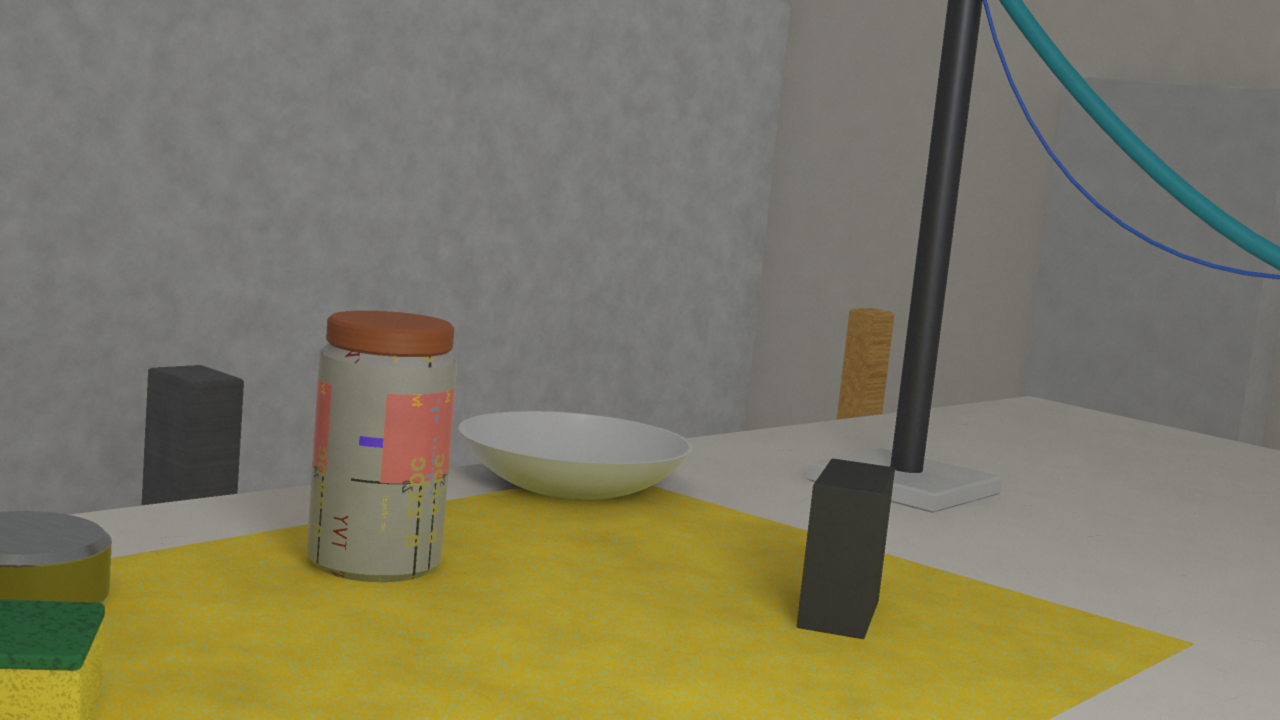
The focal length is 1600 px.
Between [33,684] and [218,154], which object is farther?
[218,154]

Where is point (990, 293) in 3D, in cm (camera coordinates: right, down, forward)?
(85.8, -16.3, 392.0)

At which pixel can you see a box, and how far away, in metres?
(845,548), 0.858 metres

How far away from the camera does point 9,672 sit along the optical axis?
0.617 m

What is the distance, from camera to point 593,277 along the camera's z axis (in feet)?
13.295

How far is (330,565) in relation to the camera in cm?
87.6

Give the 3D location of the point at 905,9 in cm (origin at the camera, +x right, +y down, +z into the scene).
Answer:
(67.6, -89.2, 407.7)

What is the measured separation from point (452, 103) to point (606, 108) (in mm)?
470

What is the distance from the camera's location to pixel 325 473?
0.873 meters

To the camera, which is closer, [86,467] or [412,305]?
[86,467]

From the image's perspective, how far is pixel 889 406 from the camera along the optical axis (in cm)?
416.1

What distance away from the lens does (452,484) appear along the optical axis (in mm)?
1117

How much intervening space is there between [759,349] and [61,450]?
1990 millimetres

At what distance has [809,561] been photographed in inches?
34.00

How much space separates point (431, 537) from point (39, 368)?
8.098ft

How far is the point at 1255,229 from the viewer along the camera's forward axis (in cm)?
328.5

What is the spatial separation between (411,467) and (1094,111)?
1.840 ft
